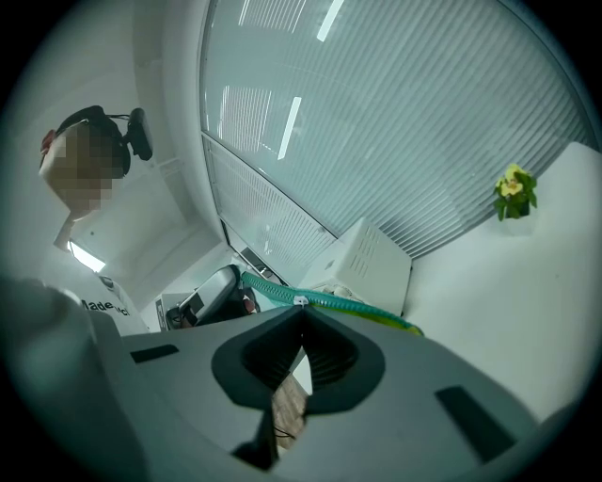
* **lens-to-surface at <189, 268> distance:** 211 cm.
* **lens-to-surface at <244, 132> distance:** 60 cm.
* **lens-to-surface at <363, 233> distance:** 43 cm.
* **lens-to-surface at <420, 150> distance:** 29 cm.
* **lens-to-surface at <312, 226> distance:** 76 cm.
